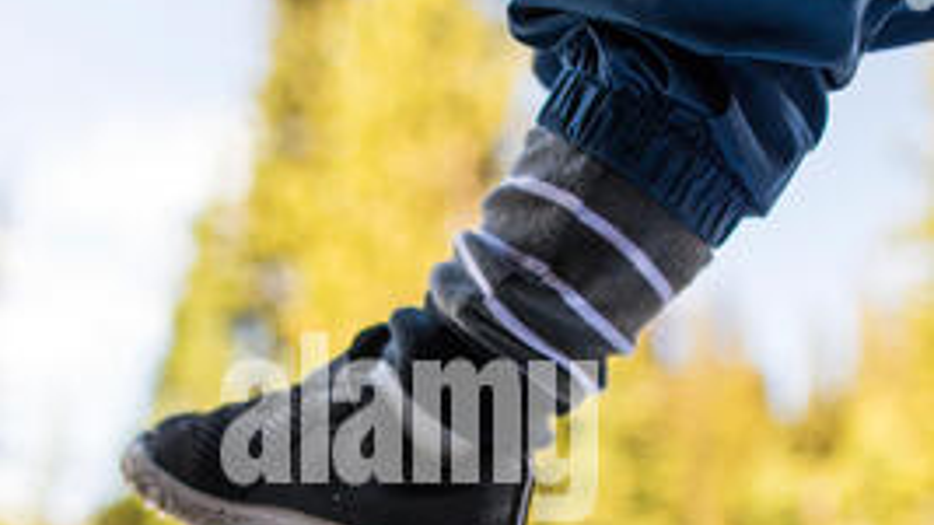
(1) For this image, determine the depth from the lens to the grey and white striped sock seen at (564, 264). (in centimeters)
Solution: 50.7
